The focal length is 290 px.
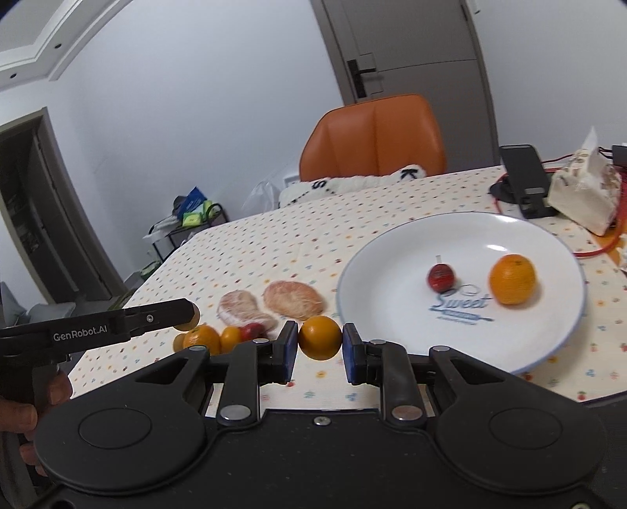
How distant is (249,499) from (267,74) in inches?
73.18

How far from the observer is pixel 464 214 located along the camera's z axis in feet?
0.91

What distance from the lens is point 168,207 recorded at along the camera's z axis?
2.05 m

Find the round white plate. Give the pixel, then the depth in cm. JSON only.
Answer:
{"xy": [392, 258], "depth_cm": 28.1}

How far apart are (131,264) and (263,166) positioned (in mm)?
1783

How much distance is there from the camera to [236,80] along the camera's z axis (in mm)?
1504

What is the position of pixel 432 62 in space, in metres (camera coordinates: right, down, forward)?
(0.617, -1.105, 1.287)

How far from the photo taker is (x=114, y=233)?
2.28 meters

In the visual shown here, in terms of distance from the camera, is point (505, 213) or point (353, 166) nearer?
point (505, 213)

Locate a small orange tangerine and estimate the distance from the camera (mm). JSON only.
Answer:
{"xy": [319, 338], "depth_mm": 127}

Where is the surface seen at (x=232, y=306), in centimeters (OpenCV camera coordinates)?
(-9.7, 5.2, 29.9)

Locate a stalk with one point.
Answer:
[439,260]

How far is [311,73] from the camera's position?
56.90 inches

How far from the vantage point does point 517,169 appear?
0.32 metres

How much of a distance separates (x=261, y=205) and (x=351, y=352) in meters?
1.64

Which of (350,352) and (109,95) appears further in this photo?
(109,95)

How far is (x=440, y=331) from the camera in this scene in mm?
208

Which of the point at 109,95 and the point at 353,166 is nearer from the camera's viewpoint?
the point at 353,166

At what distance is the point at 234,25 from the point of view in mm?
1299

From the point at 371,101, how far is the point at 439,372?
3.010ft
